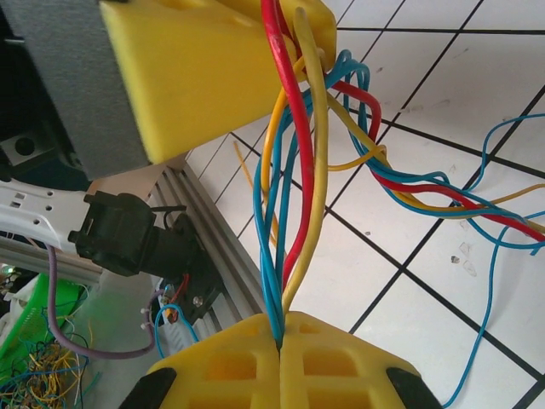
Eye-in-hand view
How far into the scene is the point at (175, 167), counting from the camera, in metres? 0.70 metres
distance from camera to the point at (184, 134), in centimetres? 8 centimetres
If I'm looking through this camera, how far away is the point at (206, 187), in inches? 21 inches
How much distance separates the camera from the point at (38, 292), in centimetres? 70 centimetres
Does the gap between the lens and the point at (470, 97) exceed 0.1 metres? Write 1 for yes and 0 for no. 1
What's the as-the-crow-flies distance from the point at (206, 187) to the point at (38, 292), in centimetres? 46 centimetres
